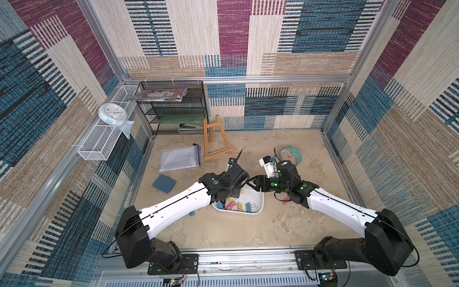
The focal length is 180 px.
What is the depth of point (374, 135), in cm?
84.3
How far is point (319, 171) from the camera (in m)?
1.028
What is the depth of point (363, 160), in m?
0.915
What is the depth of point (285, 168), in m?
0.638
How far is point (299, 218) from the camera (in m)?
0.867
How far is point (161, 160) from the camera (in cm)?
108.9
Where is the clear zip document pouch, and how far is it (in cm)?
(172, 159), 108.1 cm
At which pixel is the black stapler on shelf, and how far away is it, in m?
(183, 125), 1.121 m
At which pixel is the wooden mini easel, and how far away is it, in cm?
(216, 143), 116.9 cm
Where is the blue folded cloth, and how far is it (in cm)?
(163, 181), 97.8 cm
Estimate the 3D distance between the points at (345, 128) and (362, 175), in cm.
28.3
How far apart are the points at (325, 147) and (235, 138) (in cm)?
57.3
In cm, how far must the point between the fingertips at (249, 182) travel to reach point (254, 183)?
3.0
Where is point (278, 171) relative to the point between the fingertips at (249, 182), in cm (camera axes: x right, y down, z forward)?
9.1, -6.7, -14.8
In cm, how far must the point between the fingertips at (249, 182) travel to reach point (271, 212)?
21.0
